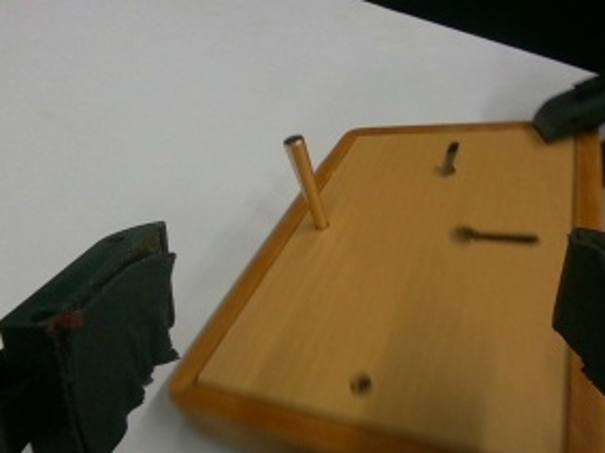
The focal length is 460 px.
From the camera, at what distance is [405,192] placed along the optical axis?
0.199 meters

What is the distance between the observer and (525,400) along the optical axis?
0.386ft

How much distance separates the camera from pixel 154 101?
0.913ft

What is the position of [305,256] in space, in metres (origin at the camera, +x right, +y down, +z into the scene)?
(0.001, 0.012, 0.183)

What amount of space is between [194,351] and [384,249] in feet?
0.254

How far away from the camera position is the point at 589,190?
173mm

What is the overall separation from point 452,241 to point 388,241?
24 millimetres

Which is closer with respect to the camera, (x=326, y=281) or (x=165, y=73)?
(x=326, y=281)

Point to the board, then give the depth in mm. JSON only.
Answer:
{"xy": [424, 288], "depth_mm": 155}

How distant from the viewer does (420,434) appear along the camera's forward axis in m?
0.118

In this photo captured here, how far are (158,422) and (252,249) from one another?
83mm

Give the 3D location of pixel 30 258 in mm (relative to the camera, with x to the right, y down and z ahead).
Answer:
(-112, 13, 194)

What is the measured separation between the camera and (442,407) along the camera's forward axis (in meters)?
0.122

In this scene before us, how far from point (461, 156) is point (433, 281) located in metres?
0.079

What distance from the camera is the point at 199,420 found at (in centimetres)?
14.5

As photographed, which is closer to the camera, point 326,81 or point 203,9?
point 326,81

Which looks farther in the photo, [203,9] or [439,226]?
[203,9]

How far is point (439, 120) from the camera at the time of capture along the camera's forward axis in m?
0.308
